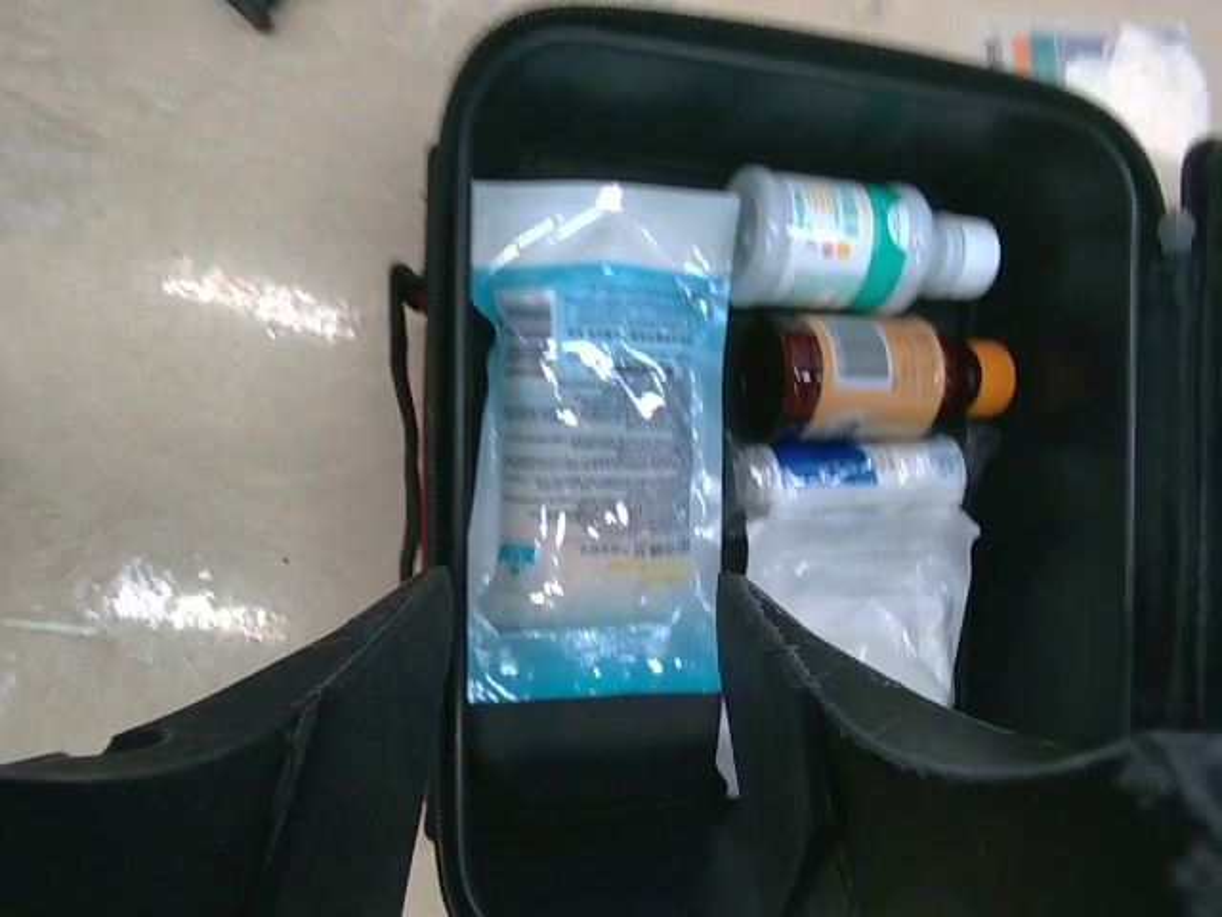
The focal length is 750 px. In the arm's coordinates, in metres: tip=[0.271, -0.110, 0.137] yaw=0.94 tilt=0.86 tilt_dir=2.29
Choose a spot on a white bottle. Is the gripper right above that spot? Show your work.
White bottle: pixel (825, 243)
Going straight down, the gripper lands at: (517, 535)
Offset right in the picture ≈ 0.096 m
Offset up in the picture ≈ 0.096 m
Picture right, in the arm's axes = (cos(yaw), sin(yaw)) = (cos(0.94), sin(0.94)) = (0.590, 0.808)
Picture up, in the arm's axes = (-sin(yaw), cos(yaw)) = (-0.808, 0.590)
Move = offset right × picture right + offset up × picture up = 0.096 × (0.590, 0.808) + 0.096 × (-0.808, 0.590) = (-0.021, 0.134) m
Goal = tip + move = (0.271, -0.110) + (-0.021, 0.134) = (0.250, 0.024) m
Length of the move = √((-0.021)² + 0.134²) = 0.136 m
Lined up (within 0.02 m)? 0.136 ≥ 0.02, so no
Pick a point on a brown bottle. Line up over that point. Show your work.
Brown bottle: pixel (816, 377)
Going straight down, the gripper lands at: (517, 535)
Offset right in the picture ≈ 0.093 m
Offset up in the picture ≈ 0.053 m
Picture right, in the arm's axes = (cos(yaw), sin(yaw)) = (cos(0.94), sin(0.94)) = (0.590, 0.808)
Picture up, in the arm's axes = (-sin(yaw), cos(yaw)) = (-0.808, 0.590)
Move = offset right × picture right + offset up × picture up = 0.093 × (0.590, 0.808) + 0.053 × (-0.808, 0.590) = (0.012, 0.106) m
Goal = tip + move = (0.271, -0.110) + (0.012, 0.106) = (0.283, -0.004) m
Length of the move = √(0.012² + 0.106²) = 0.107 m
Lined up before the move (within 0.02 m)? 0.107 ≥ 0.02, so no
